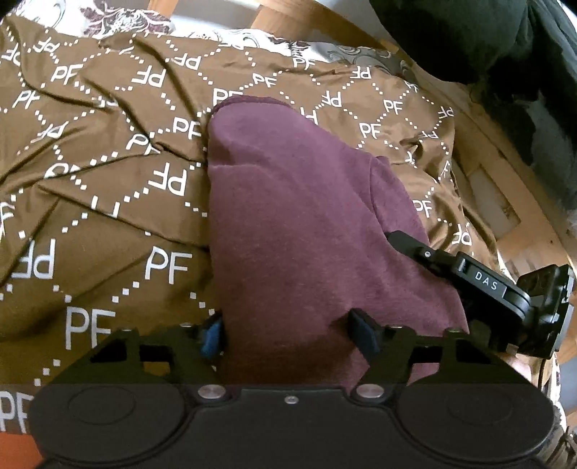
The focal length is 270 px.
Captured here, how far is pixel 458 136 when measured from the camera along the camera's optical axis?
1.466 feet

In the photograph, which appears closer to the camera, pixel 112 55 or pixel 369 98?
pixel 112 55

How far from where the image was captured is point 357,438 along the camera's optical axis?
43 millimetres

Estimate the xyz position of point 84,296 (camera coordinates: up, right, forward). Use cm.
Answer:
(-2.9, -12.6, 12.6)

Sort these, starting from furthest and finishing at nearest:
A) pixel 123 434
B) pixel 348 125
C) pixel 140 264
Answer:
pixel 348 125
pixel 140 264
pixel 123 434

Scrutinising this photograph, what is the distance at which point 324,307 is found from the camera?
135 mm

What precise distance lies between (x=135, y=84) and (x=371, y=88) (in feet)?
1.060

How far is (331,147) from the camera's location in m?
0.236

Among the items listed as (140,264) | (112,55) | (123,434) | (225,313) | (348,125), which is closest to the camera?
(123,434)

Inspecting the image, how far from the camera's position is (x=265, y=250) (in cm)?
14.5

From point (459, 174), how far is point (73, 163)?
0.522 meters

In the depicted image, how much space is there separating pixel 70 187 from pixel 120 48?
0.644 feet

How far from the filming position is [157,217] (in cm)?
17.9

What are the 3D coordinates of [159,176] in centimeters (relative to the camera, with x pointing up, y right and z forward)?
(5.8, -10.5, 19.1)

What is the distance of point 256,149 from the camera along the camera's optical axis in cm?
19.0

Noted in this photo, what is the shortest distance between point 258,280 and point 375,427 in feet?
0.328

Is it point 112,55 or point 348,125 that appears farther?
point 348,125

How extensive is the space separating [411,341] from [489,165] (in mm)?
522

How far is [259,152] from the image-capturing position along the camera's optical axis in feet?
0.622

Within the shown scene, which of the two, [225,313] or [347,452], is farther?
[225,313]

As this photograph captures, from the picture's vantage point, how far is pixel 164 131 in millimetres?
200

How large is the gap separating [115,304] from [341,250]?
0.475ft

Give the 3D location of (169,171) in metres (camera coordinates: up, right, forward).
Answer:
(0.063, -0.100, 0.199)
